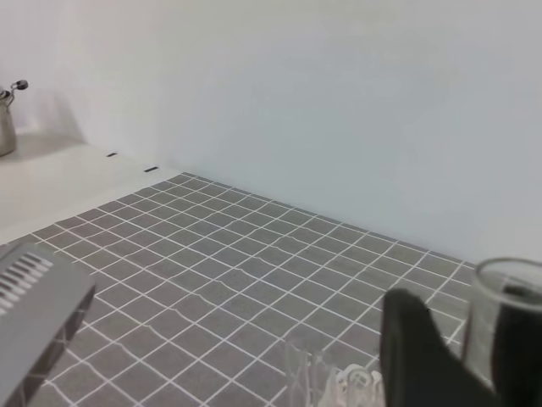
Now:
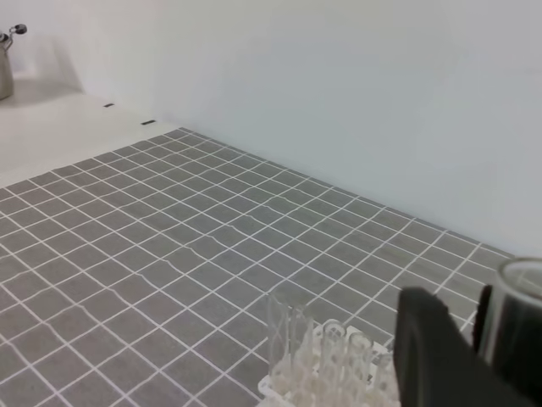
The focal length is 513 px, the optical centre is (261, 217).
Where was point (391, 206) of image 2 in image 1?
[403, 240]
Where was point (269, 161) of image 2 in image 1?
[275, 201]
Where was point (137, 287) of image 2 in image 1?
[145, 339]
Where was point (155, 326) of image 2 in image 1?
[165, 381]
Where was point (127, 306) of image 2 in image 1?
[135, 360]
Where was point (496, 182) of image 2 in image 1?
[511, 210]
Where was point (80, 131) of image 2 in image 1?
[83, 181]
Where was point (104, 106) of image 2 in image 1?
[107, 156]
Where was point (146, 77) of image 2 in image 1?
[147, 125]
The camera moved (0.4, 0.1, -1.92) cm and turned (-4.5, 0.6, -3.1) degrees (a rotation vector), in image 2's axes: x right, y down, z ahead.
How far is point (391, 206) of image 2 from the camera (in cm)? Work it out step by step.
In image 1: (403, 240)
Lens distortion: small
Without the rotation = (403, 240) rotated by (4.5, -0.6, 3.1) degrees = (397, 207)
Shift in x = 397 - 391 = 6 px, too small to triangulate
Estimated depth ≈ 79.3 cm
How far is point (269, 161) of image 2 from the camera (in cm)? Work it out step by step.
In image 1: (275, 201)
Lens distortion: small
Without the rotation = (275, 201) rotated by (4.5, -0.6, 3.1) degrees = (272, 161)
Shift in x = 272 - 269 = 3 px, too small to triangulate
Estimated depth ≈ 91.4 cm
